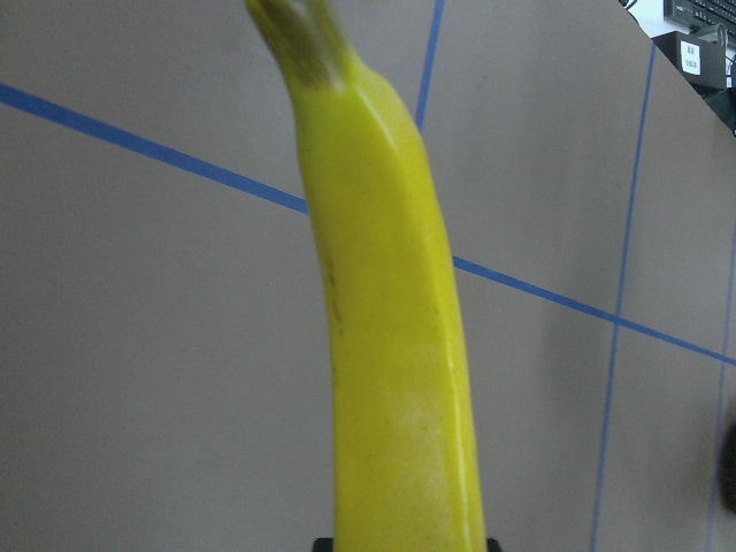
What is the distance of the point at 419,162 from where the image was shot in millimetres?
143

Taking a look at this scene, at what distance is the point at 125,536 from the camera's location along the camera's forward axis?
329 mm

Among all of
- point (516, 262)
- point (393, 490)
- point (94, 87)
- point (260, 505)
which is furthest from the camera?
point (516, 262)

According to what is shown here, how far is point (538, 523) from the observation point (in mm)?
603

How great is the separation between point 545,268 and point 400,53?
11.35 inches

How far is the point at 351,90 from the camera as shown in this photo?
138 millimetres

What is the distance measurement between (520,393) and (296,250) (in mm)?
318

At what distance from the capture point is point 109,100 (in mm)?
317

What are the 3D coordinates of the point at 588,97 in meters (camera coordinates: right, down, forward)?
(0.267, -0.219, 0.646)

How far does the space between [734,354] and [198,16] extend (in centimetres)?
106.0

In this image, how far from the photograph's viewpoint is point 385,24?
0.45 metres

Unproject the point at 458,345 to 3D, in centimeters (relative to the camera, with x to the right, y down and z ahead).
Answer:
(2.4, 1.8, 14.2)

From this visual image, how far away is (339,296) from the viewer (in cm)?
14.0

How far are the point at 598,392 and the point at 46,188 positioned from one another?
2.104 ft

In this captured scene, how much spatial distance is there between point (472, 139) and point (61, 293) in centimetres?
37.6

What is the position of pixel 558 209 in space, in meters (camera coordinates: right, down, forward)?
(0.219, -0.079, 0.614)

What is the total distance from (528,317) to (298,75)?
0.49 meters

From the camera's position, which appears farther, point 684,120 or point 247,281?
point 684,120

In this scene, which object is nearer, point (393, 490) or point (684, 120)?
point (393, 490)

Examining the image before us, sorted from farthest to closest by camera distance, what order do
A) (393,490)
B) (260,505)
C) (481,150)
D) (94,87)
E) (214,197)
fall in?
(481,150)
(260,505)
(214,197)
(94,87)
(393,490)

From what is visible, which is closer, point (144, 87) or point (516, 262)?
point (144, 87)

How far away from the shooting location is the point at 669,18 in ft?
3.33

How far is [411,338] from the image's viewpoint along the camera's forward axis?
0.14m
